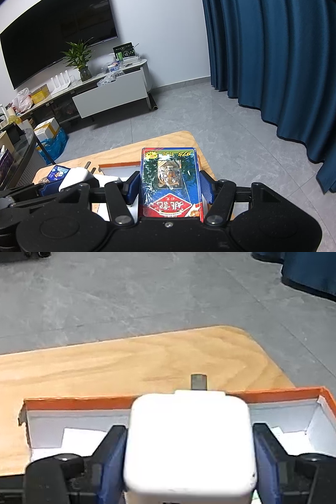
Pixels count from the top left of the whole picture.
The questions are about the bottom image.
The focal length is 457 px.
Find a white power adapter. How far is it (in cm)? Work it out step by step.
Position in the image: (190, 453)
Opposite edges: (124, 459), (254, 459)
Size in pixels = 254 - 124 = 130 px
True size ≈ 3.8 cm
Distance = focal length * true size / size in pixels = 457 * 3.8 / 130 = 13.4 cm
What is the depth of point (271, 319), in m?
1.277
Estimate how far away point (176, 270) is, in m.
1.431
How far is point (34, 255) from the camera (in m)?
1.365
